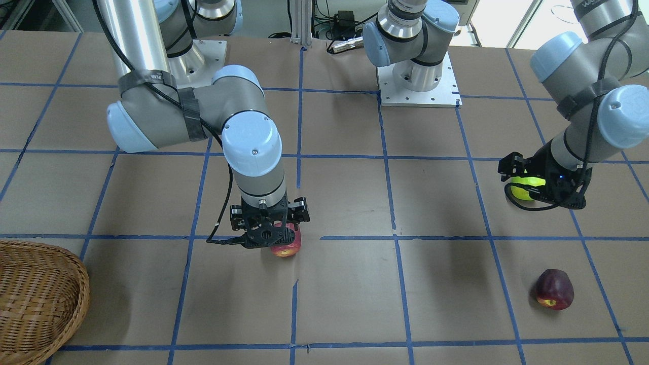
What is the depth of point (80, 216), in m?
0.857
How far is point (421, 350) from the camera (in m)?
0.743
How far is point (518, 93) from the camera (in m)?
1.130
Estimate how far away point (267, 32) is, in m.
2.260
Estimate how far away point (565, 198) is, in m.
0.579
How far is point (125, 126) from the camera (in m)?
0.490
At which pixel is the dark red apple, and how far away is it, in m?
(554, 290), 0.749 m
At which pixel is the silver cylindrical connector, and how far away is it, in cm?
(353, 43), 117.4 cm
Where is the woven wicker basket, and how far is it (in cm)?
(44, 290), 74.8 cm
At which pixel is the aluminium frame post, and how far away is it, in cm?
(301, 10), 108.8 cm
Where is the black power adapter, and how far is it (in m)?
(344, 28), 2.243 m
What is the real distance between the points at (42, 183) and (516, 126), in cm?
131.1
